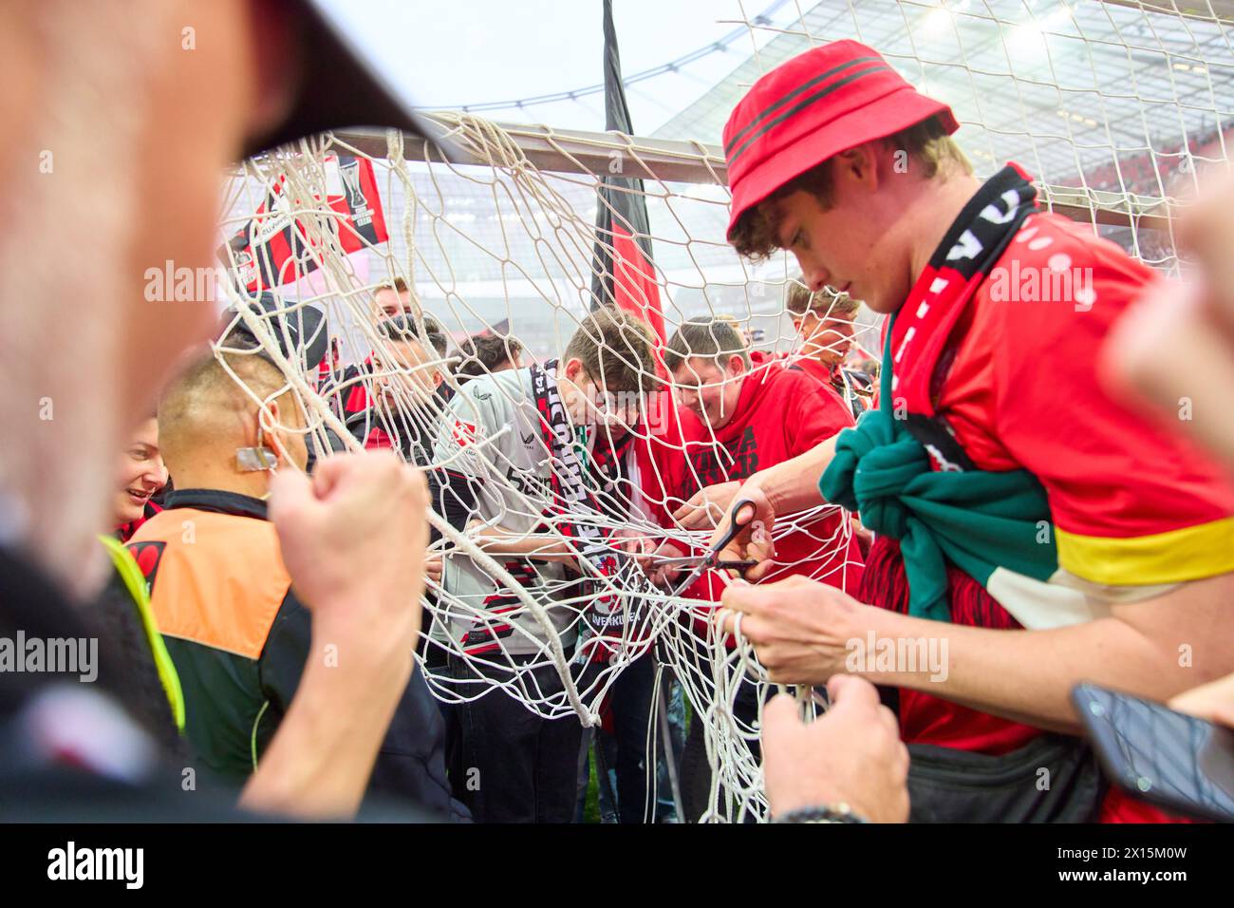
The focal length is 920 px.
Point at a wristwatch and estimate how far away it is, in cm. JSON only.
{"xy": [822, 814], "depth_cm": 75.9}
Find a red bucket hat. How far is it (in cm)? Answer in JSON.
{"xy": [815, 118], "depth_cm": 105.4}
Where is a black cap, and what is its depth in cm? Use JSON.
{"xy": [279, 320], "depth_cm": 155.5}
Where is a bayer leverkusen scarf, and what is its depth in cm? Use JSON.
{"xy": [905, 460], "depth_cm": 102.7}
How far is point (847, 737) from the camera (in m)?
0.840
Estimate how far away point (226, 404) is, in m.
1.339
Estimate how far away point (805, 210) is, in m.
1.107
